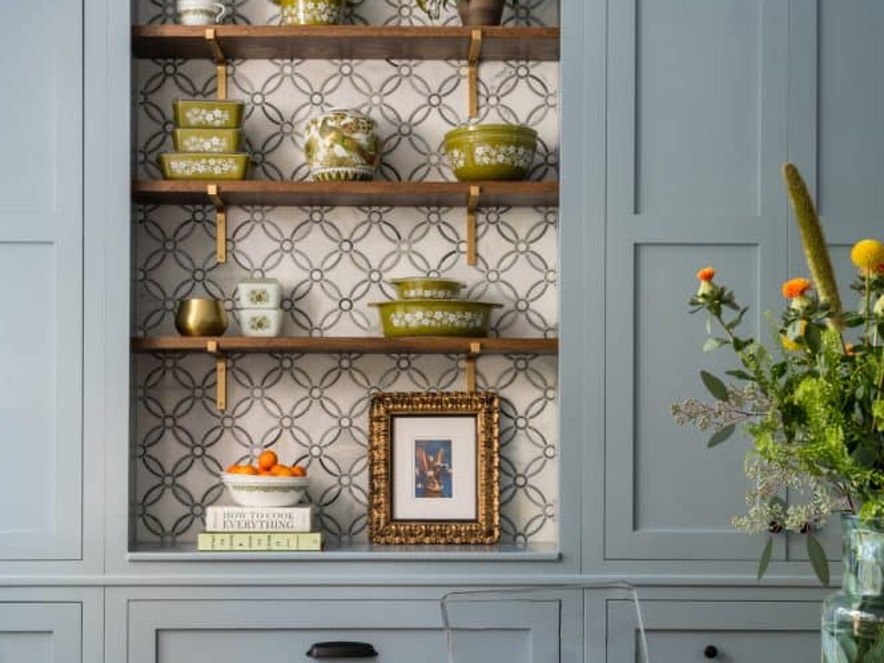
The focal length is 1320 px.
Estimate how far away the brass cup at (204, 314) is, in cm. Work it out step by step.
Endpoints: (174, 317), (226, 317)
Actual span ~ 12.2 cm
Span in pixels = 226 - 174 = 52 px
Distance from the camera = focal length * actual span / span in pixels = 1320 * 12.2 / 52 = 309.7 cm
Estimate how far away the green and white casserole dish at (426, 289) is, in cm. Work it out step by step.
Endpoints: (391, 288), (463, 289)
Actual span ~ 17.2 cm
Span in pixels = sqrt((463 - 391)**2 + (289 - 288)**2) = 72 px
Distance from the camera = focal length * actual span / span in pixels = 1320 * 17.2 / 72 = 315.3 cm
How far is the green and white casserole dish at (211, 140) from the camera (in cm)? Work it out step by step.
Endpoints: (173, 141), (241, 142)
Actual span ~ 16.3 cm
Span in pixels = sqrt((241 - 173)**2 + (142 - 141)**2) = 68 px
Distance from the camera = focal length * actual span / span in pixels = 1320 * 16.3 / 68 = 316.4 cm
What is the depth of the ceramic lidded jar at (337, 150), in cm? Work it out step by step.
Endpoints: (303, 146), (380, 146)
Actual span ~ 18.3 cm
Span in pixels = 380 - 303 = 77 px
Distance from the camera = focal length * actual span / span in pixels = 1320 * 18.3 / 77 = 313.7 cm
